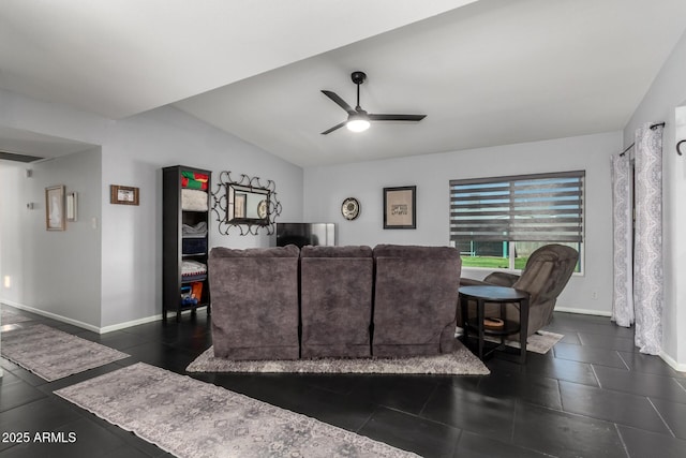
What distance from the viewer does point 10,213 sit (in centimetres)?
522

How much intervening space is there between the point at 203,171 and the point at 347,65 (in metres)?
2.48

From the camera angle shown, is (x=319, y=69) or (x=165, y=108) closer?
(x=319, y=69)

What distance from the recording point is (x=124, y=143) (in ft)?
13.5

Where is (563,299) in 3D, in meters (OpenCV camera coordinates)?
(3.20, 1.03, 4.85)

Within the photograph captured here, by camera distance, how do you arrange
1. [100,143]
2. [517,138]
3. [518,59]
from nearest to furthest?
[518,59] → [100,143] → [517,138]

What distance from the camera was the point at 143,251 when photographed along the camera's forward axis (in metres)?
4.33

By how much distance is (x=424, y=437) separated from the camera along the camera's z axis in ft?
6.17

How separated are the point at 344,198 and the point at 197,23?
4647 millimetres

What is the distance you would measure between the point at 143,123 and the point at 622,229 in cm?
615

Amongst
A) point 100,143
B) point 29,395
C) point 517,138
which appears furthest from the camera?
point 517,138

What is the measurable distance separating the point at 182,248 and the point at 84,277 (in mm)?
1134

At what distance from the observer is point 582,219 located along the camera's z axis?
472 cm

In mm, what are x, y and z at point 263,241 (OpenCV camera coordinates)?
(-1472, 237, 6156)

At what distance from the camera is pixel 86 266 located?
13.3ft

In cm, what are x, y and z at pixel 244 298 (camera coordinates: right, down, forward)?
(-84, 60, 286)

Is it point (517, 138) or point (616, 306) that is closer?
point (616, 306)

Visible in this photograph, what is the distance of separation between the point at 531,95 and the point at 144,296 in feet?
17.3

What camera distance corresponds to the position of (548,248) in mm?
3465

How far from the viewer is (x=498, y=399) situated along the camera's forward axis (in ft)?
7.53

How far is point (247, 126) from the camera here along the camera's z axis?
512 centimetres

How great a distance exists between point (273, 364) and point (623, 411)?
250cm
